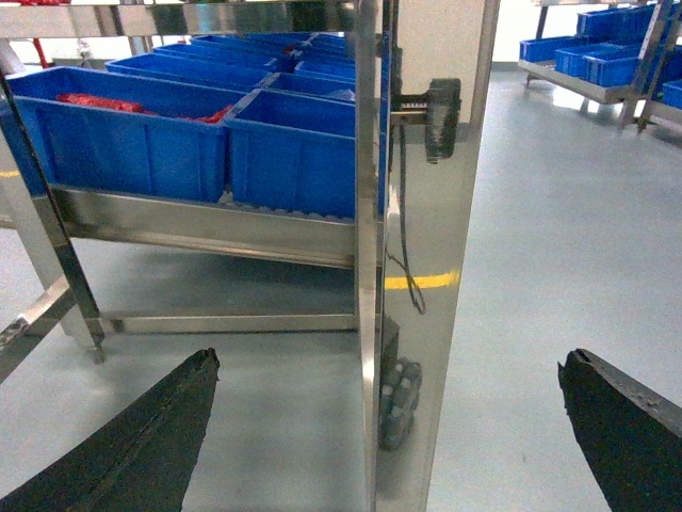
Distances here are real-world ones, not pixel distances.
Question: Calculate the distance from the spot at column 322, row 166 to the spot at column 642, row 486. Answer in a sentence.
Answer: I get 821 millimeters.

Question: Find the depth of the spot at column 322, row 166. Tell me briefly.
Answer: Looks like 854 millimeters.

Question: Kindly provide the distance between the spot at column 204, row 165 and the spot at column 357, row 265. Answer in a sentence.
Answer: They're about 366 millimeters apart.

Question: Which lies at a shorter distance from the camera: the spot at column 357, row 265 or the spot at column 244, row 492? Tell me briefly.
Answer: Looks like the spot at column 244, row 492.

